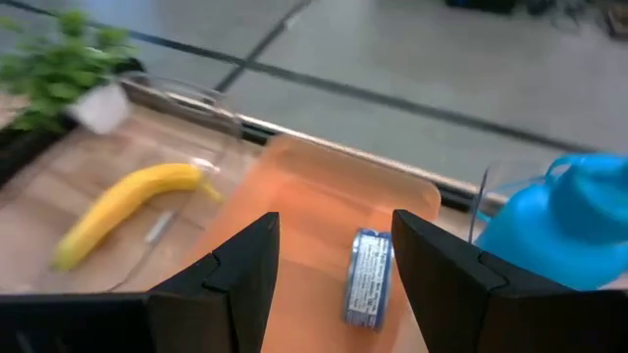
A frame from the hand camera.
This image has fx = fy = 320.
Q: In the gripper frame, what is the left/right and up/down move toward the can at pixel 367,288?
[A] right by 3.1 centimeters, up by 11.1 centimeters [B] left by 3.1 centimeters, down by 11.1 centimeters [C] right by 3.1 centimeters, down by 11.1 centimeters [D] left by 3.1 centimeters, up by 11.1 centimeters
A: C
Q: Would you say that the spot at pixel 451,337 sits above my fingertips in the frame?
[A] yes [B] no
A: B
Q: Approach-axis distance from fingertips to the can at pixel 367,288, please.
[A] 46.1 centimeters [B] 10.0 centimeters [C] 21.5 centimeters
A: B
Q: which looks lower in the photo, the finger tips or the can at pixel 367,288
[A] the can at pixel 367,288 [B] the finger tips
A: A
